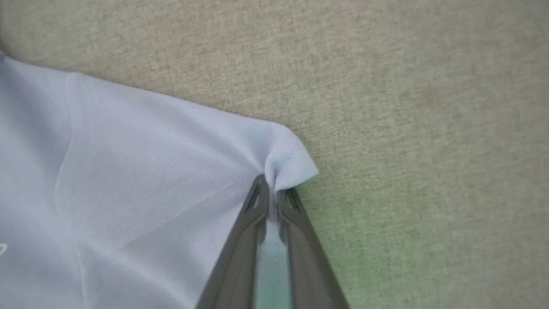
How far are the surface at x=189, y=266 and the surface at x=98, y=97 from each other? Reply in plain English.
About 92 millimeters.
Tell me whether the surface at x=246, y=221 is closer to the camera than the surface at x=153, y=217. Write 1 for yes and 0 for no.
1
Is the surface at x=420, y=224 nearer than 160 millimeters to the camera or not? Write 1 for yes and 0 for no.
1
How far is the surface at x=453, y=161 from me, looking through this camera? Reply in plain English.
88 millimeters from the camera.
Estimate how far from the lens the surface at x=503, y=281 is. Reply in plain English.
Its depth is about 90 millimeters.
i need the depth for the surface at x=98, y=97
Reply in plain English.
Roughly 99 millimeters.
